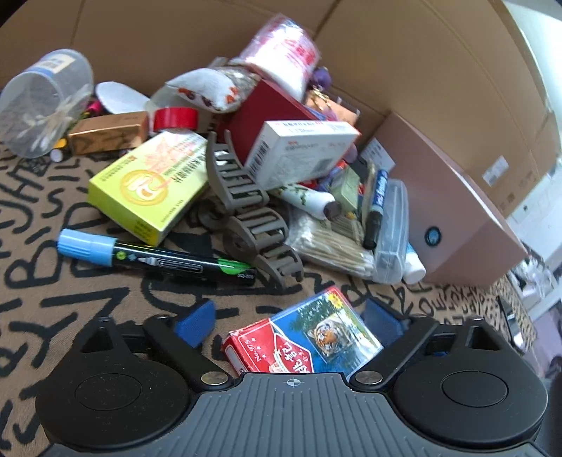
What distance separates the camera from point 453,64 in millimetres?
323

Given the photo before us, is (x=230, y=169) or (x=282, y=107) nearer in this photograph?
(x=230, y=169)

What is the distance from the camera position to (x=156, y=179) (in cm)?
16.7

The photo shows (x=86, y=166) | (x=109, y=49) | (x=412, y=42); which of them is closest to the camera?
(x=86, y=166)

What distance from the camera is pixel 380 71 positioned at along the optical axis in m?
0.336

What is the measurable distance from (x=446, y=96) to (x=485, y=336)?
48.3 centimetres

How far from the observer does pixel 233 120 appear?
0.244m

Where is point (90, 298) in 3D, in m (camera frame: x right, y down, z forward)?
(-0.118, 0.035, 0.118)

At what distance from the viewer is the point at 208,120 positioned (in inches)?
9.72

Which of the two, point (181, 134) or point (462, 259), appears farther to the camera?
point (462, 259)

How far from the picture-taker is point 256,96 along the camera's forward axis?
0.741 feet

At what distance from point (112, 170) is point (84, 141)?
0.086 meters

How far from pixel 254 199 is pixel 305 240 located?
0.181 ft

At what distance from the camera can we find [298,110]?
0.219 m

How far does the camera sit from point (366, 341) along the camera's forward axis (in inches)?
6.46

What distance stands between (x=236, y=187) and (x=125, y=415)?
0.163 m

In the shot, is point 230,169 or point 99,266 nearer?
point 99,266

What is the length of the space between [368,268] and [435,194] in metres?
0.161

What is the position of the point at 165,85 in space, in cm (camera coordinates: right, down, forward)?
(-13.7, -16.7, 22.6)

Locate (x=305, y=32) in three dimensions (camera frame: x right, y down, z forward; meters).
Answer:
(0.020, -0.286, 0.281)

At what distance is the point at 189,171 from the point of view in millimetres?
192

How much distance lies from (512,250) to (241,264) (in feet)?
1.385

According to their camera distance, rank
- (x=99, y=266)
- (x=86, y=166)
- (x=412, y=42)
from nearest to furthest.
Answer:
(x=99, y=266) → (x=86, y=166) → (x=412, y=42)
